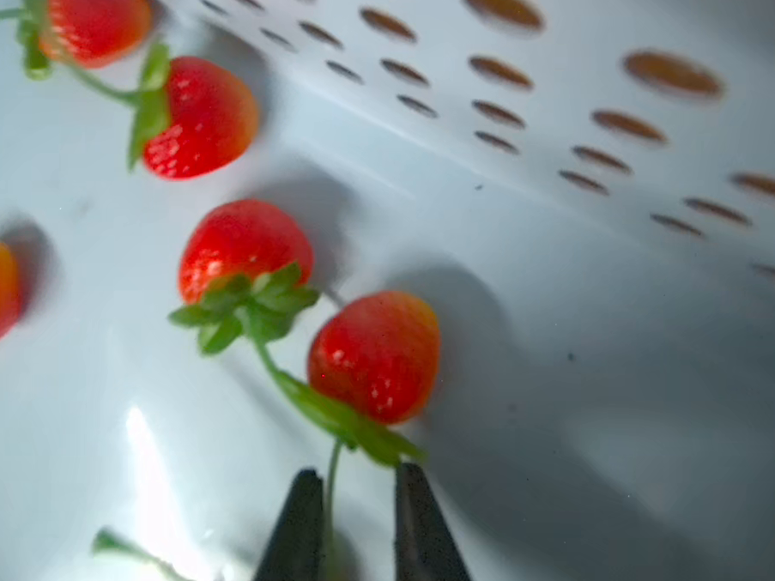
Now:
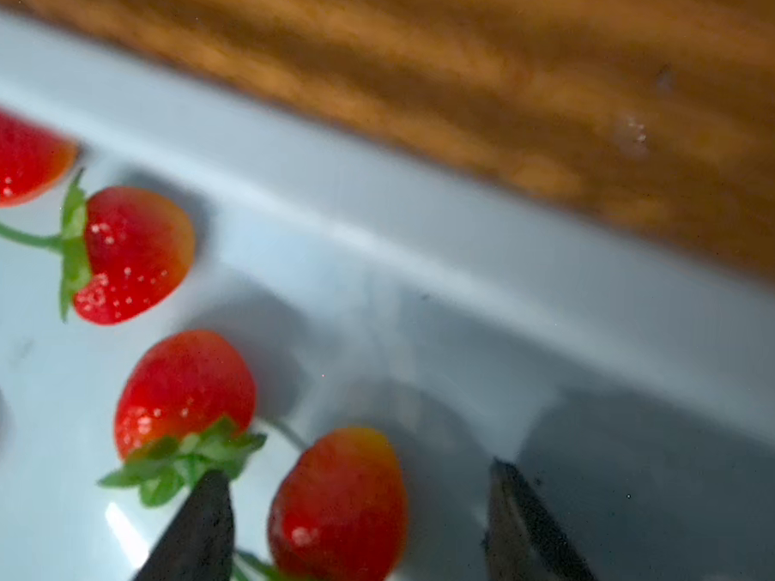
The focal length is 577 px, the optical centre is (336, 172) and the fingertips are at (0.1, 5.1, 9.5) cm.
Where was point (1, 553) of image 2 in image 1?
[43, 398]
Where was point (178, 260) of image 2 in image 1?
[243, 130]
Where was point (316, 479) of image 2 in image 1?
[367, 327]
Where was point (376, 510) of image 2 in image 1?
[410, 358]
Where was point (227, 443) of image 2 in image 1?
[287, 293]
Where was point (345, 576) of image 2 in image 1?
[370, 403]
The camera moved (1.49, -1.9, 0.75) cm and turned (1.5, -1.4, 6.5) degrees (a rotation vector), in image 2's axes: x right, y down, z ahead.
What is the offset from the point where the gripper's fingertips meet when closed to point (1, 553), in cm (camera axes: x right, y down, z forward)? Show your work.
Same point in image 1: (43, 398)
Lens distortion: small
Corrected for the turn = (43, 398) rotated by (-1.5, 1.4, -6.5) degrees = (85, 444)
Disparity in y = 444 − 553 = -109 px
Pixels from centre = 444 − 172 = 272 px
Depth = (focal length × move down − pixels from centre × move ahead) ÷ disparity = (577 × (-1.9) − 272 × 0.75) ÷ (-109) = (-1096.3 − 204) ÷ (-109) = -1300.3 ÷ (-109) = 11.9 cm
Right of the camera ≈ -6.9 cm
Down from the camera ≈ 7.4 cm
Offset = (right, down, depth) − fingertips = (-6.9, 7.4, 11.9) − (0.1, 5.1, 9.5) = (-7.0, 2.3, 2.4) cm
Between the fingers? no
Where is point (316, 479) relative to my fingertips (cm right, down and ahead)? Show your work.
Same point in image 1: (367, 327)
Lens distortion: small
Corrected for the turn = (367, 327) rotated by (-1.5, 1.4, -6.5) degrees = (400, 338)
Disparity in y = 338 − 479 = -141 px
Pixels from centre = 338 − 172 = 166 px
Depth = (focal length × move down − pixels from centre × move ahead) ÷ disparity = (577 × (-1.9) − 166 × 0.75) ÷ (-141) = (-1096.3 − 124.5) ÷ (-141) = -1220.8 ÷ (-141) = 8.7 cm
Right of the camera ≈ -0.3 cm
Down from the camera ≈ 4.3 cm
Offset = (right, down, depth) − fingertips = (-0.3, 4.3, 8.7) − (0.1, 5.1, 9.5) = (-0.4, -0.8, -0.8) cm
Between the fingers? maybe
